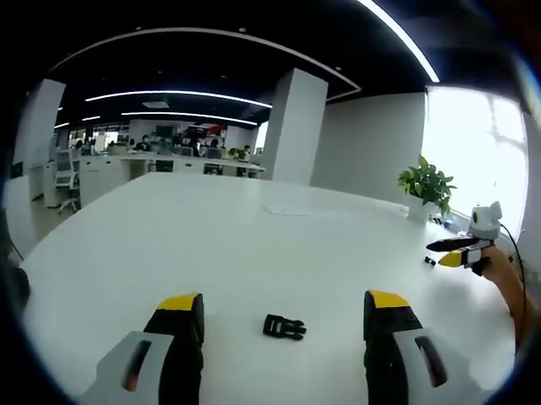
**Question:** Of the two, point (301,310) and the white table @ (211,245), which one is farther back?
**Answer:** The white table @ (211,245)

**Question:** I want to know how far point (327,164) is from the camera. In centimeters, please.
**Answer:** Roughly 361.4 cm

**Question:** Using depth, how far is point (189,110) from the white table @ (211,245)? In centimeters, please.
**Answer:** Roughly 602.4 cm

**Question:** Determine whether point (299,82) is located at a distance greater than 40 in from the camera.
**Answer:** Yes

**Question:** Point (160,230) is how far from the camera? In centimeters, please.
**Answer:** Roughly 22.1 cm

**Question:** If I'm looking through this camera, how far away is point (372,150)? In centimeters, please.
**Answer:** Roughly 259.0 cm

